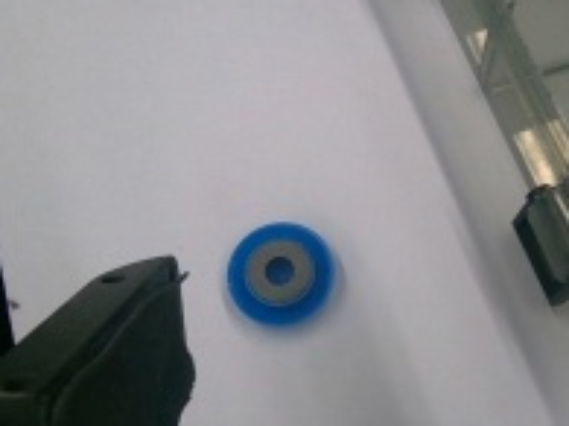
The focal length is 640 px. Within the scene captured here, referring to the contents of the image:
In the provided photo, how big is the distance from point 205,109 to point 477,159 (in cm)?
8.4

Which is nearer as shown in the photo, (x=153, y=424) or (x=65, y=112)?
(x=153, y=424)

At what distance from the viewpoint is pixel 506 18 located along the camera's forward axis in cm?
15.3

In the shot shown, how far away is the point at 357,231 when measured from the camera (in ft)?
0.589

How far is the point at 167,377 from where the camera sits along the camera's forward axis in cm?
8.7

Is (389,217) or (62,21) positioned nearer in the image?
(389,217)

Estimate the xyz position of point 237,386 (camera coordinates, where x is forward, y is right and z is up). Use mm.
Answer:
(168, -12, -46)

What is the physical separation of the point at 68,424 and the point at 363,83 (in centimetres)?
15.3

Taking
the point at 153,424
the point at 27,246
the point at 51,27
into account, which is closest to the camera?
the point at 153,424

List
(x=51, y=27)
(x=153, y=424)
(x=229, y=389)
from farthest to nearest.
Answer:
(x=51, y=27)
(x=229, y=389)
(x=153, y=424)

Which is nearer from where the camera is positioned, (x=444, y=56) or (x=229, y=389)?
(x=229, y=389)

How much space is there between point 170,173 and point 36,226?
4.0 centimetres

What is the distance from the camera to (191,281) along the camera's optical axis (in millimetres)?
181

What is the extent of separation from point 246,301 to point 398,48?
9.4 cm

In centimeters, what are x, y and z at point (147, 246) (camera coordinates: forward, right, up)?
(18.6, -3.8, -1.0)

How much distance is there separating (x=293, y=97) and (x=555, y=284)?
0.096m

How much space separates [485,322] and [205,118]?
0.103 m

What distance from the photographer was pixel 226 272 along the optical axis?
179mm

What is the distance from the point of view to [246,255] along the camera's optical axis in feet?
0.579

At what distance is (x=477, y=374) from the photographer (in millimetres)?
160

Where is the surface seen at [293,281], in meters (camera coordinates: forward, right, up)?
(0.171, 0.003, -0.018)

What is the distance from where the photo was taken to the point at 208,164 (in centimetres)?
19.3

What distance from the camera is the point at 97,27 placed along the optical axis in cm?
21.7
